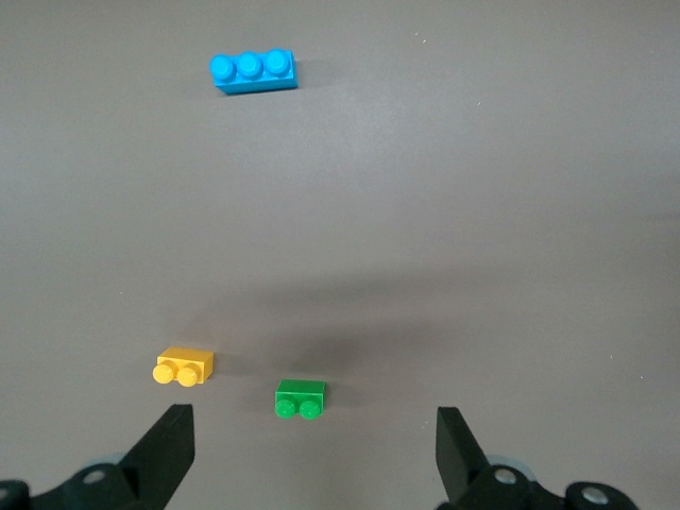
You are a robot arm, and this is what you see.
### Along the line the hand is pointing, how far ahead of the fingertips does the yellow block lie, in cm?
Measured along the approach axis, the fingertips are short of the yellow block by 35.9 cm.

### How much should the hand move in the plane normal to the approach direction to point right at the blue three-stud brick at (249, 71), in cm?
Aligning the claw with the blue three-stud brick at (249, 71) in the end effector's frame takes 9.7 cm to the left and 24.8 cm up.

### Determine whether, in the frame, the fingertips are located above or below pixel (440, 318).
In the frame, the fingertips are below pixel (440, 318).

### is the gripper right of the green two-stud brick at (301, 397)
Yes

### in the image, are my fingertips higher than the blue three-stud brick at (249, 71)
No.

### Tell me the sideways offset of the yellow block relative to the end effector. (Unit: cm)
The lateral shift required before the jaws line up with the yellow block is 19.5 cm to the left.

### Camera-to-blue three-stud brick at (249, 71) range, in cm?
Looking through the camera, the blue three-stud brick at (249, 71) is about 46.5 cm away.

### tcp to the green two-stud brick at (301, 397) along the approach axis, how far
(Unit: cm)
Looking down the gripper's axis, the fingertips are behind the green two-stud brick at (301, 397) by 36.2 cm.

